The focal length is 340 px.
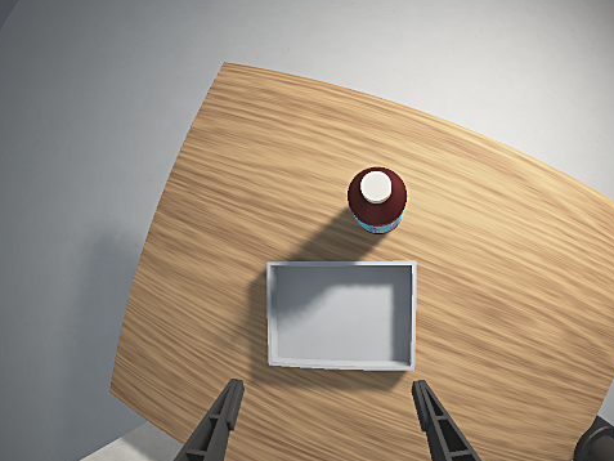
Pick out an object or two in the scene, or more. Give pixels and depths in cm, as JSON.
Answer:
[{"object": "tray", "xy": [341, 314], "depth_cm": 45.2}, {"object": "bottle", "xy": [377, 193], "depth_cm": 32.4}]

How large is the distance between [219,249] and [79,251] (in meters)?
1.327

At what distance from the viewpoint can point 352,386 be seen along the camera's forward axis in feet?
1.441

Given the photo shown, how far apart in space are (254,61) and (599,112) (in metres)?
1.430

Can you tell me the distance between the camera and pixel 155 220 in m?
0.543

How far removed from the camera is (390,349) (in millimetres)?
431

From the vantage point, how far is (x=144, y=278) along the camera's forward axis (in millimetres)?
537

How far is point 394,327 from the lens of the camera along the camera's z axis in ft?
1.422

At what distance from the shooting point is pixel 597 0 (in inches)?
38.03

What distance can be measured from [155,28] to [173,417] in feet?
5.878

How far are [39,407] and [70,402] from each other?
40.4 cm

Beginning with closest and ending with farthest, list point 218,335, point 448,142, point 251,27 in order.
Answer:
point 448,142
point 218,335
point 251,27

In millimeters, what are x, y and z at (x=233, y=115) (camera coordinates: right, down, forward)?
(-123, -190, 531)

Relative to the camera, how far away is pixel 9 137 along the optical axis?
5.720 ft

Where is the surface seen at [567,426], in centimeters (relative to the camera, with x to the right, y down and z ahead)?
(39.7, 30.1, 35.0)

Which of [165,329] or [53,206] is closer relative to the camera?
[165,329]

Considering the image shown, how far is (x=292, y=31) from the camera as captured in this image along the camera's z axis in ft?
4.160

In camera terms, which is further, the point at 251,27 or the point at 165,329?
the point at 251,27
